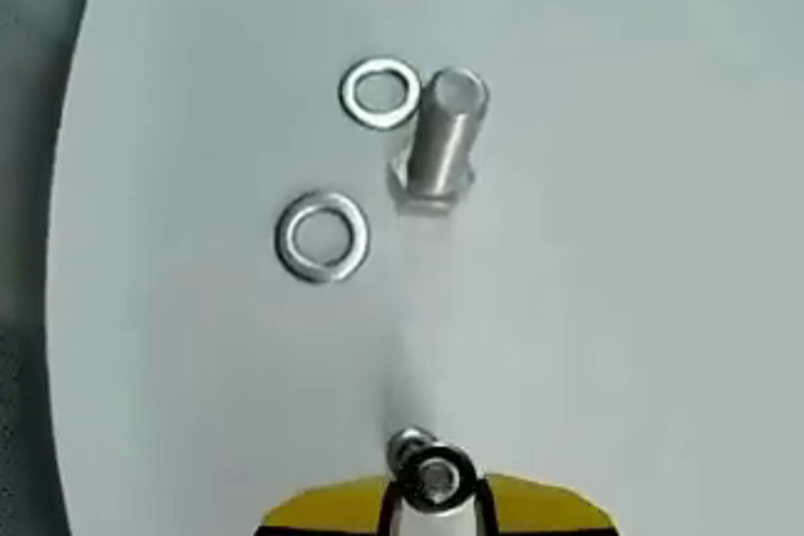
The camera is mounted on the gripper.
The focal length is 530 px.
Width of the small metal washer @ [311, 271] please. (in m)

0.035 metres.

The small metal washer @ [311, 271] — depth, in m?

0.195 metres.

